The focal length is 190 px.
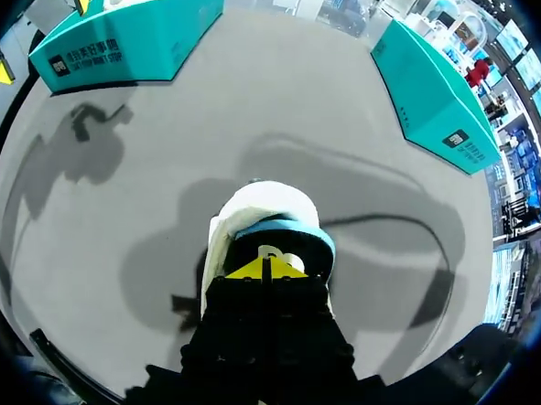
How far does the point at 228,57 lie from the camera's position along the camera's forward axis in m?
0.252

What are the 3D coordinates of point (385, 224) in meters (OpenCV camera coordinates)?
(0.158, 0.033, 0.232)

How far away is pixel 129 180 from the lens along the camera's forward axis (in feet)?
0.596

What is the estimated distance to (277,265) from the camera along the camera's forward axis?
3.69 inches

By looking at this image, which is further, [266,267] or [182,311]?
[182,311]

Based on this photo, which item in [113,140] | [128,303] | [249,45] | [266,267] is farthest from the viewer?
[249,45]

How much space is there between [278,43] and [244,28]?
89 mm

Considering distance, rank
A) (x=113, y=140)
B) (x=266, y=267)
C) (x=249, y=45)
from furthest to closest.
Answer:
(x=249, y=45), (x=113, y=140), (x=266, y=267)

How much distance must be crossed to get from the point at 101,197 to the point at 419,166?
1.628 ft

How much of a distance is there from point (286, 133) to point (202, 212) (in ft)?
0.456

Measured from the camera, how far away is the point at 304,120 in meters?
0.244

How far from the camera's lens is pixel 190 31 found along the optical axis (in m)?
0.201

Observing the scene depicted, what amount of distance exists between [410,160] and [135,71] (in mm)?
479

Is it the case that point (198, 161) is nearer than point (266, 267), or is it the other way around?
point (266, 267)

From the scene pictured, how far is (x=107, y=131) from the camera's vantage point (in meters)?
0.186

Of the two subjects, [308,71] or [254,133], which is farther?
[308,71]

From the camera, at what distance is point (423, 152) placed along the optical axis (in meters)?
0.291

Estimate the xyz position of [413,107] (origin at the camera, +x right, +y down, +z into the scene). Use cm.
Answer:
(26.2, -16.6, 25.0)

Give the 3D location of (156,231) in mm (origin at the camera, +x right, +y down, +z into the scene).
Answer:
(-118, 33, 177)

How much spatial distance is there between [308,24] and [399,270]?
0.577 metres

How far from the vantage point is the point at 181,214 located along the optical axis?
18.7cm

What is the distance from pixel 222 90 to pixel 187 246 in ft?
0.680

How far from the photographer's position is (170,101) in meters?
0.214
